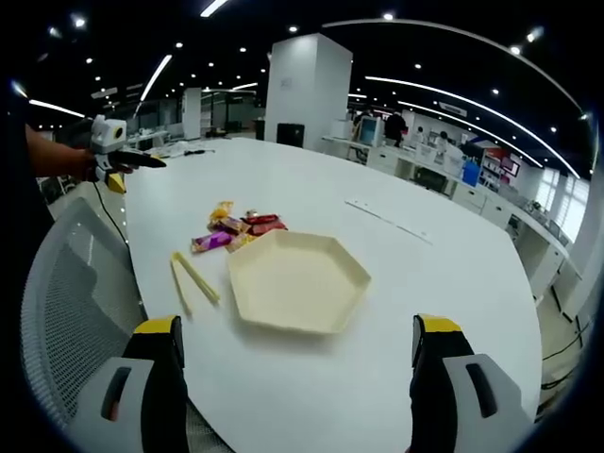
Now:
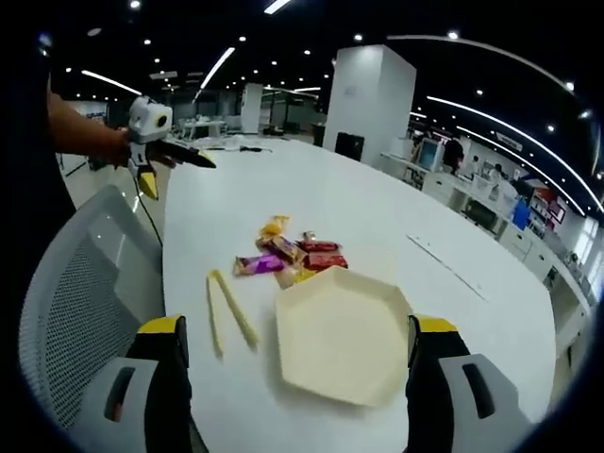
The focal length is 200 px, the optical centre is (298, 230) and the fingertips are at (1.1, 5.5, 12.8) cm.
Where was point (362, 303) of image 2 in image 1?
[305, 257]
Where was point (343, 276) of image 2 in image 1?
[284, 238]
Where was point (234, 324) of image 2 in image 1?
[198, 292]
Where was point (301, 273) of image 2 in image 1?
[245, 238]
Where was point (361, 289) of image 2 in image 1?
[303, 246]
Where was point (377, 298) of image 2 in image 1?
[318, 251]
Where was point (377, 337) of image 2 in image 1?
[323, 280]
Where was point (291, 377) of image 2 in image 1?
[249, 317]
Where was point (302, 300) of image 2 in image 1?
[249, 261]
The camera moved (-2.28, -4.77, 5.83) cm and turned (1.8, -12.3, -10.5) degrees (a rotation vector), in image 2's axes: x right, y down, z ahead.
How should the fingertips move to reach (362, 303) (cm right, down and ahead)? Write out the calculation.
Match in image 1: (305, 257)
Lens distortion: too large to triangulate
Estimated depth ≈ 28.8 cm
Right of the camera ≈ 10.1 cm
Down from the camera ≈ 11.5 cm
From the fingertips = (right, down, depth) − fingertips = (10.1, 11.5, 28.8) − (1.1, 5.5, 12.8) = (9.0, 6.0, 16.0) cm
Would the fingertips close on that exact spot? no
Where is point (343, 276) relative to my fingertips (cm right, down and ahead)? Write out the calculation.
Match in image 1: (284, 238)
Lens distortion: too large to triangulate
Estimated depth ≈ 30.9 cm
Right of the camera ≈ 7.3 cm
Down from the camera ≈ 7.5 cm
From the fingertips = (right, down, depth) − fingertips = (7.3, 7.5, 30.9) − (1.1, 5.5, 12.8) = (6.2, 2.0, 18.1) cm
Would the fingertips close on that exact spot? no
